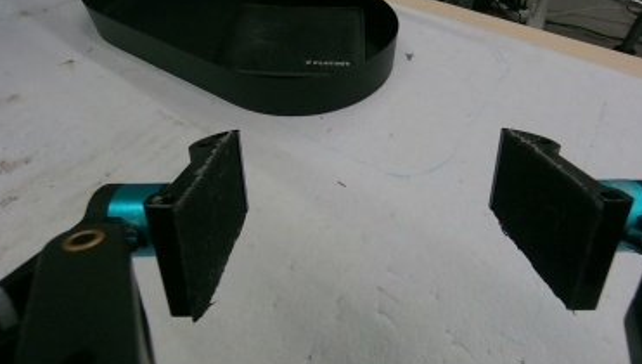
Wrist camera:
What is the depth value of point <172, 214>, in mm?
Approximately 74 millimetres.

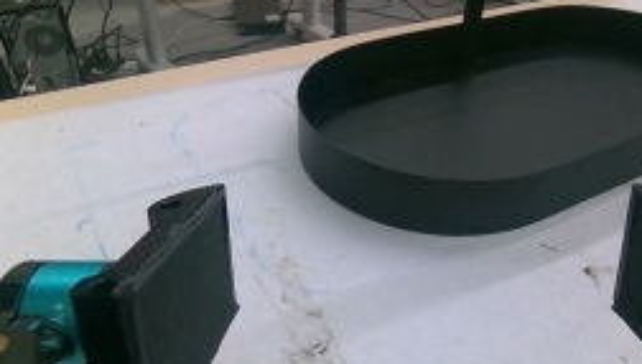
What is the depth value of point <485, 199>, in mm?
Approximately 228 millimetres.

